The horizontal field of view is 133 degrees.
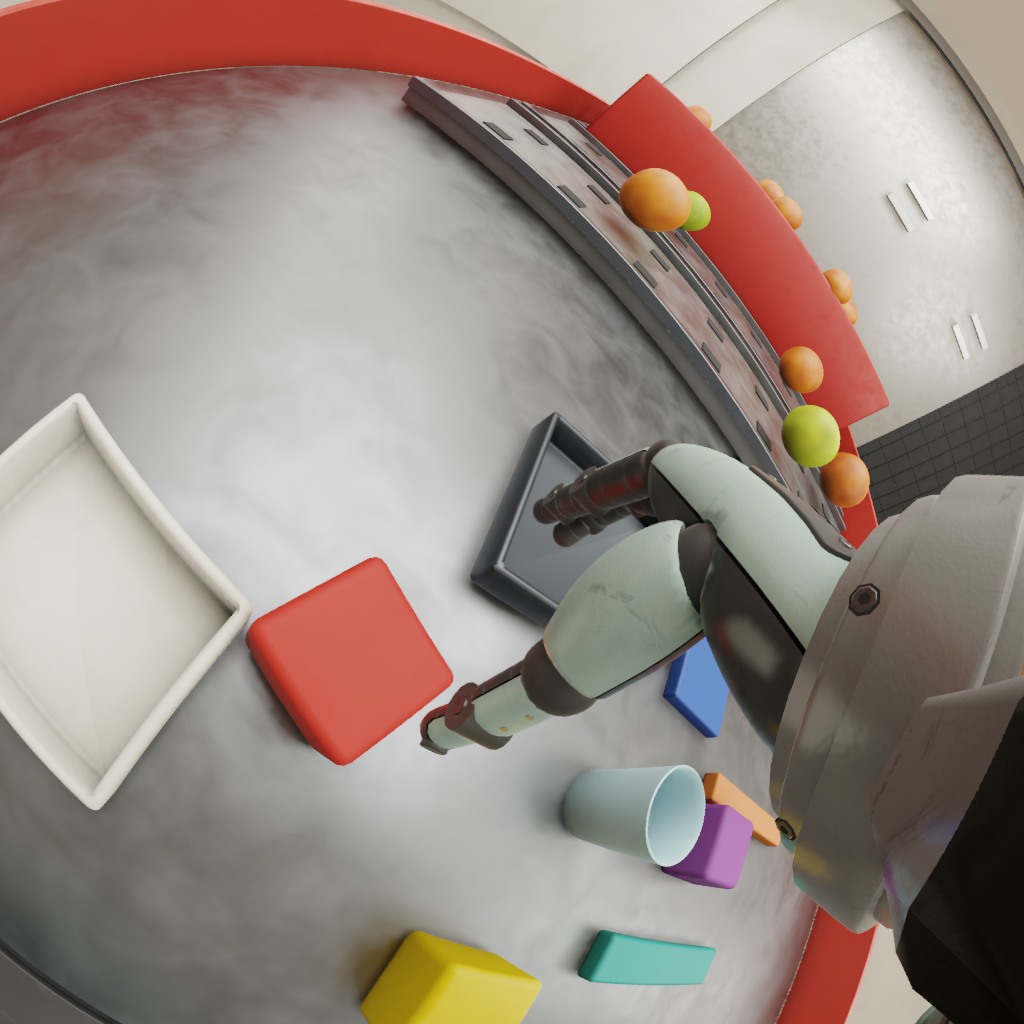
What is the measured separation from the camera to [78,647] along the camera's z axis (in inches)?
4.82

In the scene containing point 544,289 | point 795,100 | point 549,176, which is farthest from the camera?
point 795,100

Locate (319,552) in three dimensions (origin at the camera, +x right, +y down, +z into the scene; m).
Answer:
(-0.103, 0.022, 0.221)

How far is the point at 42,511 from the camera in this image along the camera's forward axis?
125 mm

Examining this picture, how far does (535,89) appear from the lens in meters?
0.856

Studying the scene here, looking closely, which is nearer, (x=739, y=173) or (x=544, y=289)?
(x=544, y=289)

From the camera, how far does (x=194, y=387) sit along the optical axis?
0.200 meters

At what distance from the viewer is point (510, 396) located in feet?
1.174

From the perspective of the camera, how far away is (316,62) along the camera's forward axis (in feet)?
1.245

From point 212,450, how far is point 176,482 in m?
0.027

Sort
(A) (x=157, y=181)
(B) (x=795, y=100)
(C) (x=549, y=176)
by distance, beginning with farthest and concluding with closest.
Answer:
1. (B) (x=795, y=100)
2. (C) (x=549, y=176)
3. (A) (x=157, y=181)

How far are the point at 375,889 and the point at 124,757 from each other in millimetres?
143

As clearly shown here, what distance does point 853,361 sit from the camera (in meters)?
0.994

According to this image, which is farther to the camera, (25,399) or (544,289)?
(544,289)

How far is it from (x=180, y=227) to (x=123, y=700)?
0.313 metres

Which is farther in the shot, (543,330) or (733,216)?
(733,216)

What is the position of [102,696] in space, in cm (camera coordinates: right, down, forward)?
(-18.1, 8.1, 12.3)

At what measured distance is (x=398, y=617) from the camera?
0.184 meters

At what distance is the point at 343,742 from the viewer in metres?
0.150

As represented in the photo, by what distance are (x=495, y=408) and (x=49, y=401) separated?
31.3 centimetres

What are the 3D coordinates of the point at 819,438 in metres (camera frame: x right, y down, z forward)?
(0.509, -0.122, 0.603)

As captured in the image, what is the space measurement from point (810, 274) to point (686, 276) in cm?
52.2

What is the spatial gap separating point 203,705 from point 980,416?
3.842 metres
